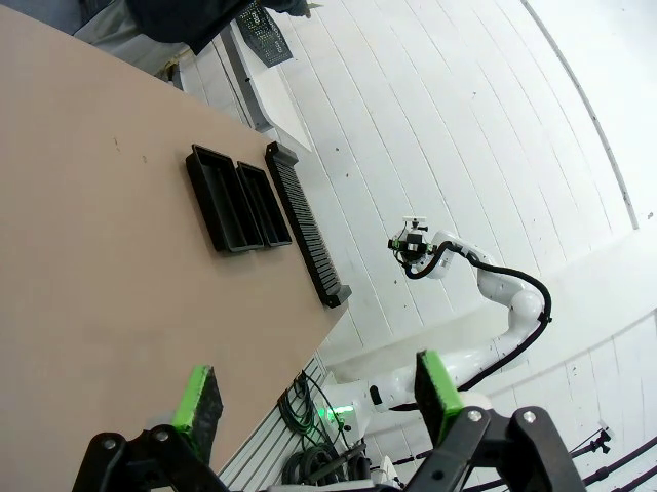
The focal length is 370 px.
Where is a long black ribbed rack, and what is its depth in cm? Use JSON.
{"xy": [281, 159], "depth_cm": 103.5}
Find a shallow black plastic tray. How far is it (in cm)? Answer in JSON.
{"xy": [254, 179], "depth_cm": 80.5}
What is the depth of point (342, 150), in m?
2.175
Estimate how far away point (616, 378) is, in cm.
180.8
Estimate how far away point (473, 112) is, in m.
1.977
